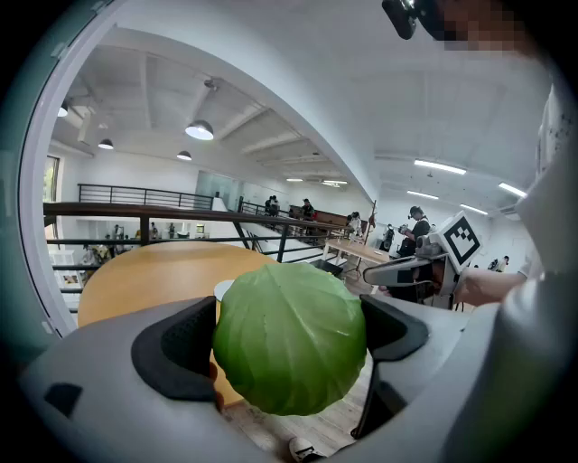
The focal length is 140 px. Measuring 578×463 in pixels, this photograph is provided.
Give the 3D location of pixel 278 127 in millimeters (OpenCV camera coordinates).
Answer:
(-377, -3440, 3914)

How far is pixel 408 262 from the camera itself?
164 millimetres

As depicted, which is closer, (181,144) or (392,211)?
(181,144)

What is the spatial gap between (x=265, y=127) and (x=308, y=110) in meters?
3.643

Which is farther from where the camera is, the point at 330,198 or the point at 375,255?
the point at 330,198

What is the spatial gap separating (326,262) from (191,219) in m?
1.753

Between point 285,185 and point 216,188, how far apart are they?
13.280 feet

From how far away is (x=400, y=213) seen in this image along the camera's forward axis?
17.599ft

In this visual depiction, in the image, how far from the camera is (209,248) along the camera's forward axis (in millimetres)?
896

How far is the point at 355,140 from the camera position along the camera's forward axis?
2465mm

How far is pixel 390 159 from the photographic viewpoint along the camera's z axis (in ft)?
11.845

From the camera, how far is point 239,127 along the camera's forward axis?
13.764ft

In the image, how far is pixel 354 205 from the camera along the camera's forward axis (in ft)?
21.254

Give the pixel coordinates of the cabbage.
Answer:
(292, 336)

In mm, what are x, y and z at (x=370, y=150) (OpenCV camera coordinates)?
(2444, -2432, 3421)

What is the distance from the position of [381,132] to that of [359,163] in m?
1.085

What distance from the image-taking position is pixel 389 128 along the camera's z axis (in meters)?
2.375

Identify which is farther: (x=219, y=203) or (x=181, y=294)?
(x=219, y=203)
